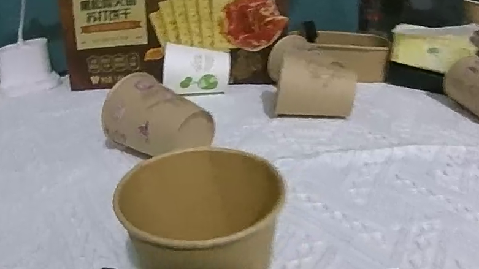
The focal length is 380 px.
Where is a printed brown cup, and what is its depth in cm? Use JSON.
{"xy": [154, 122], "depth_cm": 29.7}
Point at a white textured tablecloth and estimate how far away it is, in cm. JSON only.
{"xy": [457, 227], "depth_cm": 24.2}
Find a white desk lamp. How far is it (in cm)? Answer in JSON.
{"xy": [26, 65], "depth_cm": 52.3}
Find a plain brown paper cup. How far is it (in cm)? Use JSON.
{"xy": [203, 251], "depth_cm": 12.6}
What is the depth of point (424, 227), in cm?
24.4
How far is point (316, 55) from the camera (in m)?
0.448
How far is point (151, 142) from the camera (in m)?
0.302
